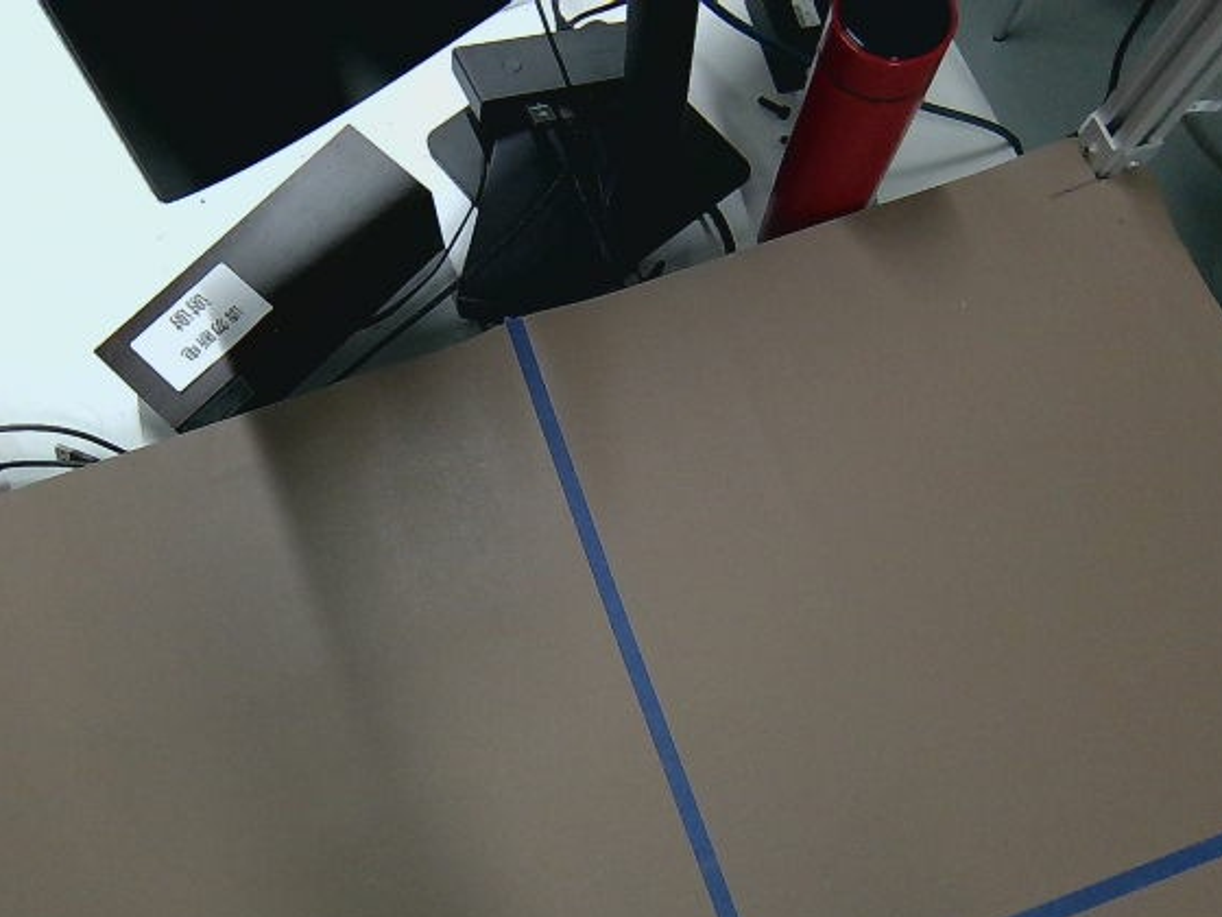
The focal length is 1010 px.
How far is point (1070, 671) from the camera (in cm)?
54.0
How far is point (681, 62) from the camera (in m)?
0.57
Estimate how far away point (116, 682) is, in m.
0.55
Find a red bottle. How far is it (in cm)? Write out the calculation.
Position in the image: (849, 108)
Edges: (801, 101), (905, 135)
Size in pixels = sqrt((905 - 801)^2 + (135 - 101)^2) = 109 px
Actual size ≈ 6.1 cm
Distance from the camera = focal length * actual size / size in pixels = 1010 * 6.1 / 109 = 56.5 cm
